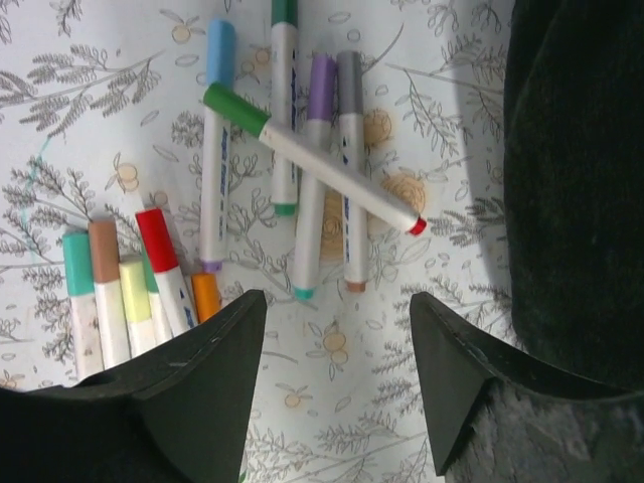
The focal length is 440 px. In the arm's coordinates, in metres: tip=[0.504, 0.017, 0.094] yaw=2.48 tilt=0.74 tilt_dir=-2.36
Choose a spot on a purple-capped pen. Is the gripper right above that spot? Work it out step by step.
Purple-capped pen: at (321, 90)
Spot straight below the gripper: (319, 259)
Offset right in the picture ≈ 0.001 m
Offset up in the picture ≈ 0.085 m
Picture right, in the arm's axes = (cos(yaw), sin(yaw)) = (cos(2.48), sin(2.48)) = (-0.789, 0.614)
Picture up, in the arm's axes = (-sin(yaw), cos(yaw)) = (-0.614, -0.789)
Move = offset right · picture right + offset up · picture up = 0.001 · (-0.789, 0.614) + 0.085 · (-0.614, -0.789) = (-0.053, -0.066) m
Goal = tip + move = (0.504, 0.017) + (-0.053, -0.066) = (0.451, -0.049) m
Distance to move = √((-0.053)² + (-0.066)²) = 0.085 m
Lined up (within 0.02 m)? 0.085 ≥ 0.02, so no
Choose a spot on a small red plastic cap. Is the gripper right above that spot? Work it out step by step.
Small red plastic cap: at (419, 226)
Spot straight below the gripper: (319, 259)
Offset right in the picture ≈ 0.048 m
Offset up in the picture ≈ 0.018 m
Picture right, in the arm's axes = (cos(yaw), sin(yaw)) = (cos(2.48), sin(2.48)) = (-0.789, 0.614)
Picture up, in the arm's axes = (-sin(yaw), cos(yaw)) = (-0.614, -0.789)
Move = offset right · picture right + offset up · picture up = 0.048 · (-0.789, 0.614) + 0.018 · (-0.614, -0.789) = (-0.049, 0.015) m
Goal = tip + move = (0.504, 0.017) + (-0.049, 0.015) = (0.455, 0.032) m
Distance to move = √((-0.049)² + 0.015²) = 0.051 m
Lined up (within 0.02 m)? 0.051 ≥ 0.02, so no
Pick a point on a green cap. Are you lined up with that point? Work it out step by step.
Green cap: at (75, 240)
Spot straight below the gripper: (319, 259)
Offset right in the picture ≈ -0.120 m
Offset up in the picture ≈ 0.013 m
Picture right, in the arm's axes = (cos(yaw), sin(yaw)) = (cos(2.48), sin(2.48)) = (-0.789, 0.614)
Picture up, in the arm's axes = (-sin(yaw), cos(yaw)) = (-0.614, -0.789)
Move = offset right · picture right + offset up · picture up = -0.120 · (-0.789, 0.614) + 0.013 · (-0.614, -0.789) = (0.087, -0.084) m
Goal = tip + move = (0.504, 0.017) + (0.087, -0.084) = (0.591, -0.067) m
Distance to move = √(0.087² + (-0.084)²) = 0.121 m
Lined up (within 0.02 m)? 0.121 ≥ 0.02, so no
